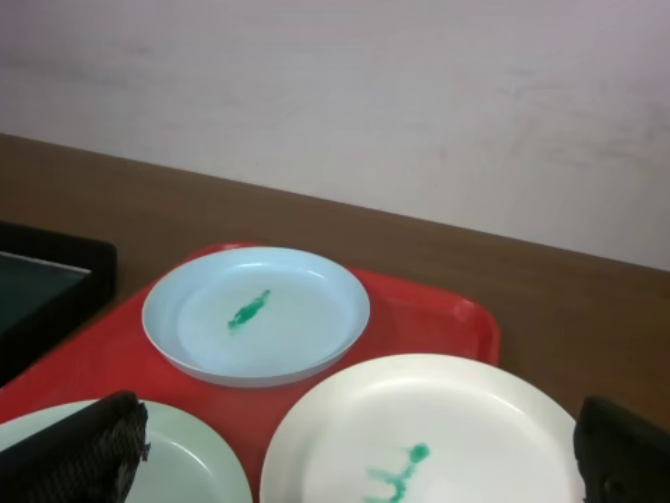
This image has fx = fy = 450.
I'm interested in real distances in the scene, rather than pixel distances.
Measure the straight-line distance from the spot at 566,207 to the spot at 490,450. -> 38.0 cm
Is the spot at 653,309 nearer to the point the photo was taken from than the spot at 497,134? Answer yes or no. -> yes
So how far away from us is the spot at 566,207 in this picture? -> 55.7 cm
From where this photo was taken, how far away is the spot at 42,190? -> 61.5 cm
